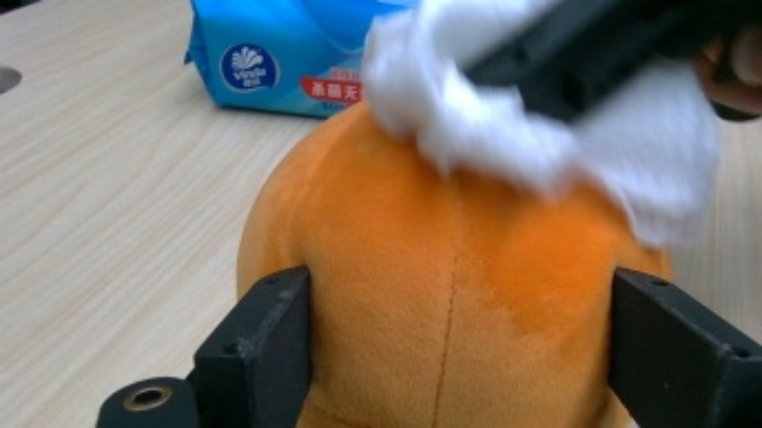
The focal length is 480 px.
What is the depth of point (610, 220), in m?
0.098
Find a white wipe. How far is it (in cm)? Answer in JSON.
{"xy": [643, 143], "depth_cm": 9.3}
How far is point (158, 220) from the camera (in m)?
0.242
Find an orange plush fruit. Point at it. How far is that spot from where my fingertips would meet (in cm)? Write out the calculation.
Where the fingertips would meet: pixel (457, 298), depth ≈ 11.4 cm
Orange plush fruit: pixel (464, 413), depth ≈ 8.3 cm
Forward = object depth − fingertip depth = 8.3 − 11.4 = -3.1 cm
Right of the fingertips ≈ -0.1 cm
Down from the fingertips ≈ 1.8 cm
Total distance = √(forward² + right² + down²) = √((-3.1)² + (-0.1)² + 1.8²) = 3.6 cm
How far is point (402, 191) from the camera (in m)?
0.082
